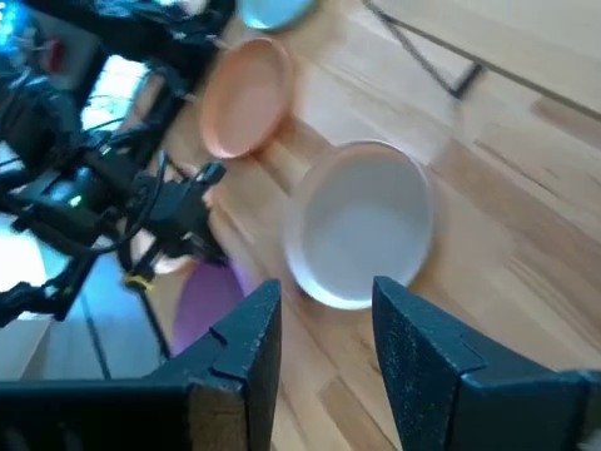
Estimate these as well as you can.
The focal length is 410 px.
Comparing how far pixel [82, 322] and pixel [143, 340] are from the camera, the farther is pixel [82, 322].
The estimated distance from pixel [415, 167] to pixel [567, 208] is 0.136 metres.
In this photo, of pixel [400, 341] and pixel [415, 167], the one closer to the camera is pixel [400, 341].
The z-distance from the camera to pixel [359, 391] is 0.425 metres.
